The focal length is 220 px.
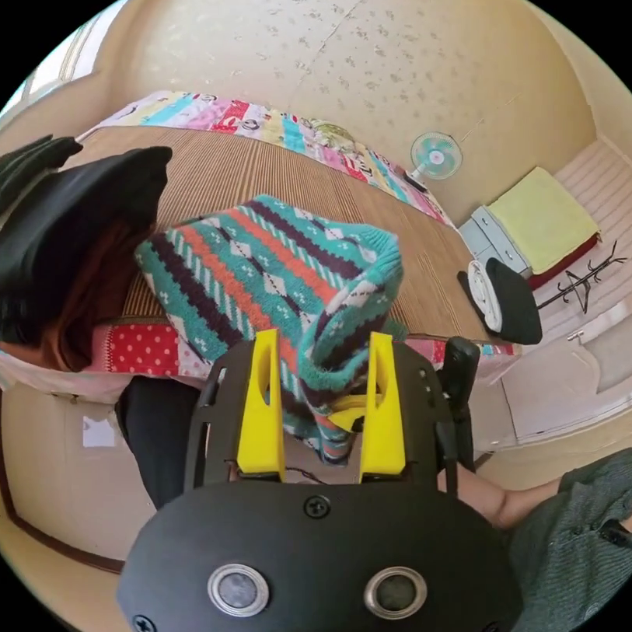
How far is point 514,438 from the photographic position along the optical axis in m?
1.78

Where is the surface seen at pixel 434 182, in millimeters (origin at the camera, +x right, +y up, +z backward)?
(1240, 1468, -1911)

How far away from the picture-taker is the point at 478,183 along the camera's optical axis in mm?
1858

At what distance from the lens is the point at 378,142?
1.61 metres

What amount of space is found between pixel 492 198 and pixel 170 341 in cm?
336.1

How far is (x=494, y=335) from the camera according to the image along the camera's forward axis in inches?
33.73

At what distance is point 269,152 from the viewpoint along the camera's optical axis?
78.7 cm

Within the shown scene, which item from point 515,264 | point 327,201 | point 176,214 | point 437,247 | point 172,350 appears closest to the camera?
point 172,350

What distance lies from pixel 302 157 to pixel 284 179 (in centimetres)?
33.2

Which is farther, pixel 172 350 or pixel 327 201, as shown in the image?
pixel 327 201

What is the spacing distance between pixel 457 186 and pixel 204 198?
2.64 meters

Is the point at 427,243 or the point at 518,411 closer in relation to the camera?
the point at 427,243

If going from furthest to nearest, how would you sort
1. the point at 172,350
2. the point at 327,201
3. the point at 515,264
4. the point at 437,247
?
the point at 515,264 → the point at 437,247 → the point at 327,201 → the point at 172,350

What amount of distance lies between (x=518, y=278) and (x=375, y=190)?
88.5cm

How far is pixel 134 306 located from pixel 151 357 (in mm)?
98

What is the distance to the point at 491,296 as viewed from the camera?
794 millimetres

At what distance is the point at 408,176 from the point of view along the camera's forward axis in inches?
64.64

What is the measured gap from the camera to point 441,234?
47.03 inches

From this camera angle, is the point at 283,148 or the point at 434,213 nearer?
the point at 283,148

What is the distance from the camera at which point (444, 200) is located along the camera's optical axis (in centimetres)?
212.0

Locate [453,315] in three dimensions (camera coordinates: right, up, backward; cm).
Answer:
(52.7, 1.2, -74.3)

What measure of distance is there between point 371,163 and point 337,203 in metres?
1.00

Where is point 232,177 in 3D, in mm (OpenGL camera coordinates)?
(-260, 432, -587)
